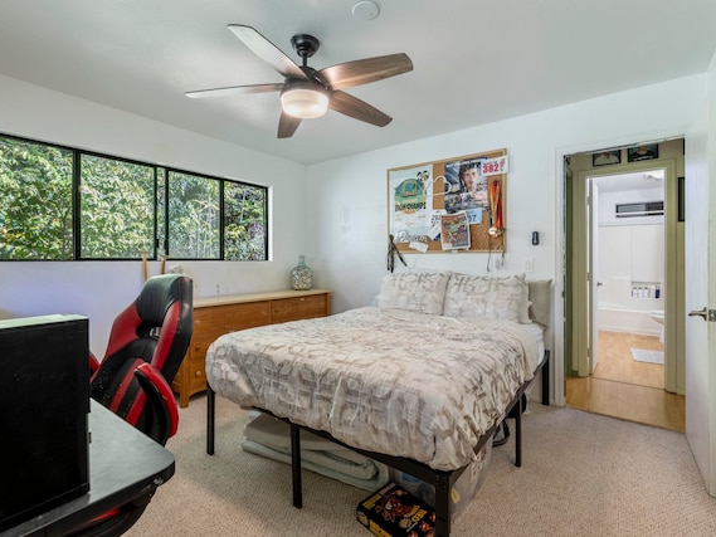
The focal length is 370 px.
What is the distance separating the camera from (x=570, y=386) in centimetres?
349

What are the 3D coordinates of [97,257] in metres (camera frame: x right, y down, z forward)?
(-2.14, -0.09, 3.00)

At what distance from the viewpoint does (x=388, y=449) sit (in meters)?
1.43

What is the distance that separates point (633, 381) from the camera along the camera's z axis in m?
3.63

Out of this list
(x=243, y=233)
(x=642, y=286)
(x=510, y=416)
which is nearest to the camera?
(x=510, y=416)

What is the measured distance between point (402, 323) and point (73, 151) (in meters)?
2.89

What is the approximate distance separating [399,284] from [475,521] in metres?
2.04

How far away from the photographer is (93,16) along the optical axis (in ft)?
6.19

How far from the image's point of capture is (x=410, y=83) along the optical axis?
2603mm

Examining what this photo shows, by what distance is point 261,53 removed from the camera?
5.69 feet

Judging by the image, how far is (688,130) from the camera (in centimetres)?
231

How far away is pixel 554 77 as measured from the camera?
254 centimetres

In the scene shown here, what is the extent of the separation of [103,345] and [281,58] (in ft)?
8.61

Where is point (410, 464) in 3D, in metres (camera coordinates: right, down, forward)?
(0.20, 0.75, 1.41)

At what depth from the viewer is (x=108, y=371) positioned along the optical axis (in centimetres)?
153

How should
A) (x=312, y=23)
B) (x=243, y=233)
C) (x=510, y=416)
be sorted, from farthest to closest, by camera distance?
(x=243, y=233) > (x=510, y=416) > (x=312, y=23)

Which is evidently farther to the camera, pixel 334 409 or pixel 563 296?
pixel 563 296

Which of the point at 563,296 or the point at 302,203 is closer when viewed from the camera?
the point at 563,296

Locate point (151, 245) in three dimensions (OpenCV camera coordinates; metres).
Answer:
(-1.87, -0.20, 3.32)

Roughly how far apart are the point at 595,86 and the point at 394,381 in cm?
266

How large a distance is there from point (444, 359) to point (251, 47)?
167cm

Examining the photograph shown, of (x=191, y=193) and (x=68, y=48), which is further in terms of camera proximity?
(x=191, y=193)

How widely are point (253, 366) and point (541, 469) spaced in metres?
1.72
